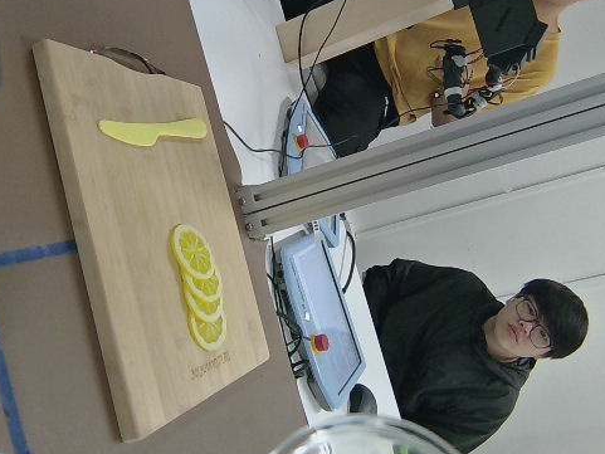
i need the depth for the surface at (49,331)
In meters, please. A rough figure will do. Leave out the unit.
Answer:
0.42
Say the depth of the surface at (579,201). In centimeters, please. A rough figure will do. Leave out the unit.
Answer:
234
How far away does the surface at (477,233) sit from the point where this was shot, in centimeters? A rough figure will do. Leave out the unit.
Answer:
250
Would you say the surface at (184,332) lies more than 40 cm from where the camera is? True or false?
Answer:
True.
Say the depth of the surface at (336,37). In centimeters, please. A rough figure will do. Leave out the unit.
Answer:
131
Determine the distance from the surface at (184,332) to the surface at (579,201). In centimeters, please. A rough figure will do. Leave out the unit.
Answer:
219
